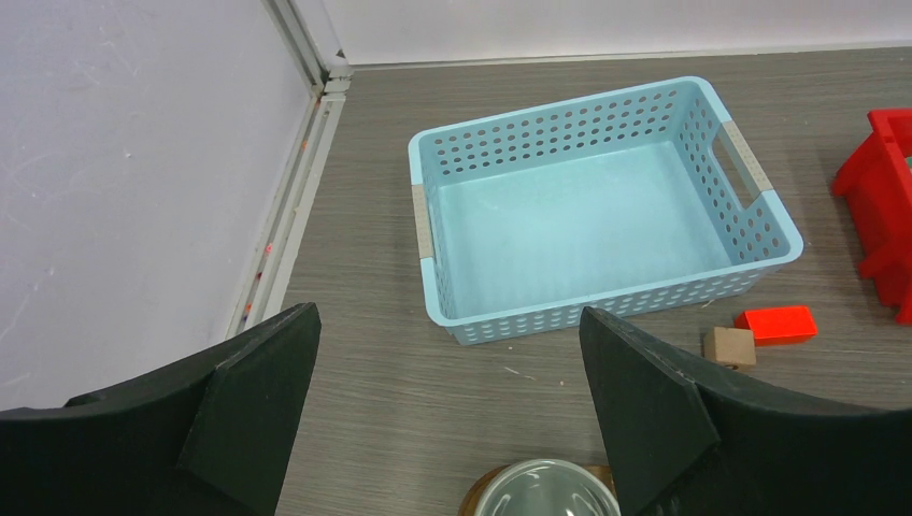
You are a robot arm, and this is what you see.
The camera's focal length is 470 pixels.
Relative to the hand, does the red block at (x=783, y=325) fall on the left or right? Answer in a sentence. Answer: I'd say right.
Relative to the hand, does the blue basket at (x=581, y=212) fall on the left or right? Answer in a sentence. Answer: I'd say right.
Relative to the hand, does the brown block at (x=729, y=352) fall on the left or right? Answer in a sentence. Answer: I'd say right.
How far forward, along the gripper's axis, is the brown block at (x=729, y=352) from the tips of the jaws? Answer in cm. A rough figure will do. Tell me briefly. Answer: Roughly 10 cm ahead of the tips.
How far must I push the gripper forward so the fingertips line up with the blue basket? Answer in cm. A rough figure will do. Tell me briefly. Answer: Around 27 cm to go.
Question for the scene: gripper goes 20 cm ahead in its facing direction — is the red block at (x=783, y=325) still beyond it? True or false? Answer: False.
